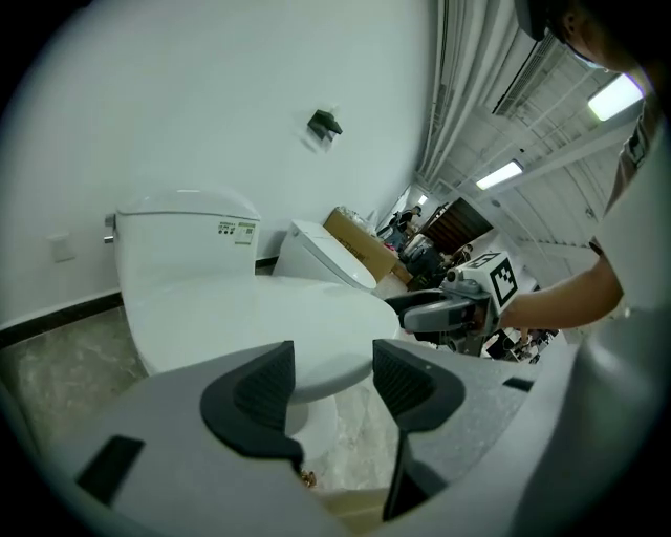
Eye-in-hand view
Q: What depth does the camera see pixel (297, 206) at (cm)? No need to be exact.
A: About 109cm from the camera.
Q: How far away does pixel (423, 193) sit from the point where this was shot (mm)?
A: Approximately 4446mm.
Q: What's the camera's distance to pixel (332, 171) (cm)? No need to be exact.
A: 111cm or so.
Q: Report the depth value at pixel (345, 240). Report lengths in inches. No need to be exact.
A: 62in from the camera.
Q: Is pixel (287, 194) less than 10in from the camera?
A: Nope
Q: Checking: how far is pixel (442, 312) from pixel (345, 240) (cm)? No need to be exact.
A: About 145cm, straight-line.
